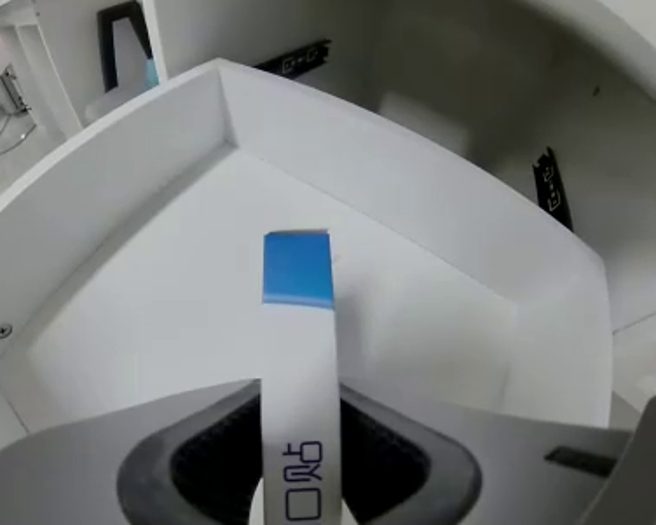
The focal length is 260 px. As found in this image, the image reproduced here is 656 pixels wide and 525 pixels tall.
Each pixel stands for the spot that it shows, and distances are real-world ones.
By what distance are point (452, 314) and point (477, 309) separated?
0.083ft

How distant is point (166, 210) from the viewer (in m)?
0.186

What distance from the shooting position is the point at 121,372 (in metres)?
0.130

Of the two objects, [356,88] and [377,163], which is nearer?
[377,163]

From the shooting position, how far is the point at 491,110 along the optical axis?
437 mm

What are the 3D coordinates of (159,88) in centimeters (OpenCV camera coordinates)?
(-11.9, -12.7, 14.3)

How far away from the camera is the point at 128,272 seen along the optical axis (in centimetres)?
15.7

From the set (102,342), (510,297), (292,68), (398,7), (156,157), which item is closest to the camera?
(102,342)

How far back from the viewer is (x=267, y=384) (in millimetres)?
82

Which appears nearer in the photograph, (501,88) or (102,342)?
(102,342)

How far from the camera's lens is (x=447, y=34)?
0.379m

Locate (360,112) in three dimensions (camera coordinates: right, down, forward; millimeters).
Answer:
(24, -103, 166)

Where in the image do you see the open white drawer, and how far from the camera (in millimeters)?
(126, 321), 143 millimeters

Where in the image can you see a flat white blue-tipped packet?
(297, 272)

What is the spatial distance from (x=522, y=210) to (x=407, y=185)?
0.080 m

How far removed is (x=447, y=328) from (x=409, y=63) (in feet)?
1.755

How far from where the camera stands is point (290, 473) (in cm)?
7.5

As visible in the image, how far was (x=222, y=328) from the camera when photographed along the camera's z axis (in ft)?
0.518

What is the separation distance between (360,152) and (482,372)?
0.184 m
